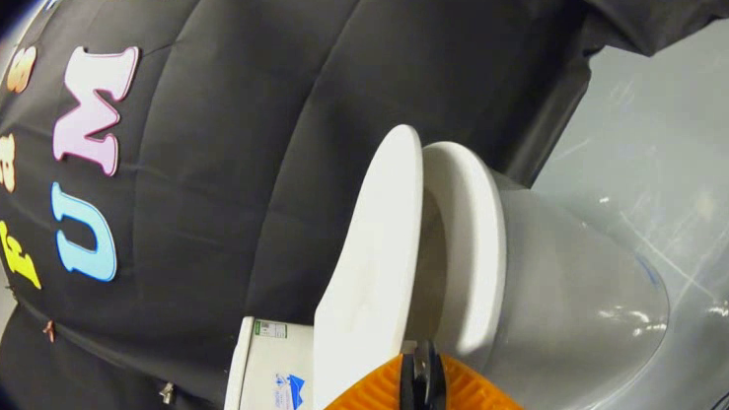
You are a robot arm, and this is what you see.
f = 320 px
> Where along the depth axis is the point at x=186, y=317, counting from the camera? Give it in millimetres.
849 mm
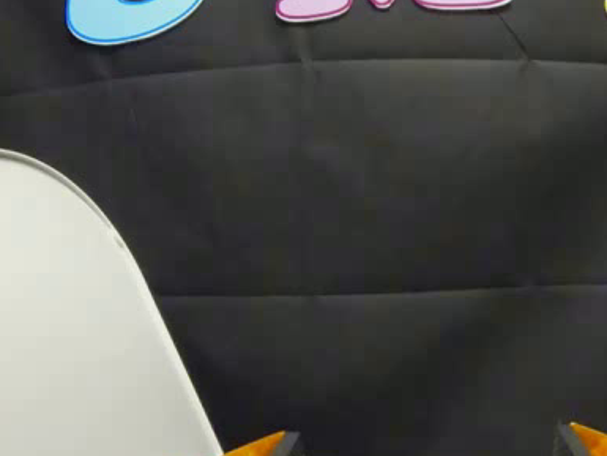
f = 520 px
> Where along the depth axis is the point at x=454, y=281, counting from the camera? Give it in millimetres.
739 mm
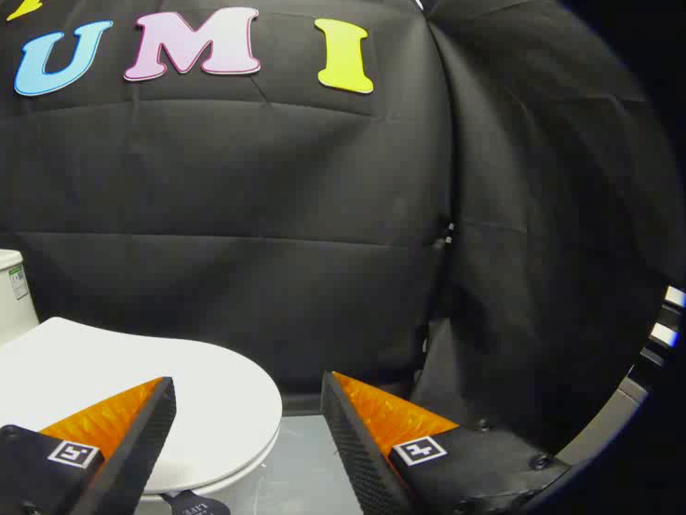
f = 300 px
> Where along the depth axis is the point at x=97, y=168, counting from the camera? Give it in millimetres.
526 mm
